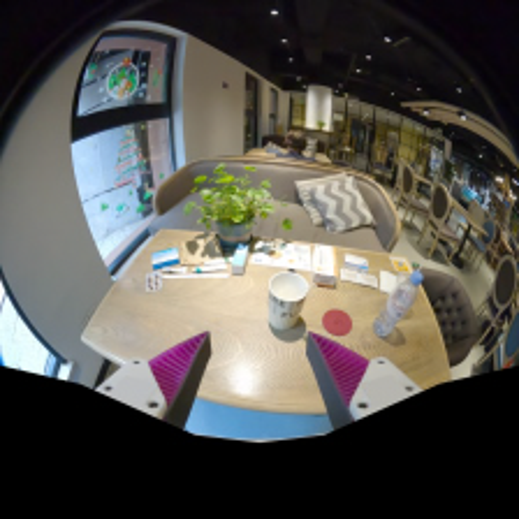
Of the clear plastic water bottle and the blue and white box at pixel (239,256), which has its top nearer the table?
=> the blue and white box
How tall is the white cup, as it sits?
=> 13.2 centimeters
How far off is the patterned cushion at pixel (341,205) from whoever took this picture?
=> 131.0 centimeters
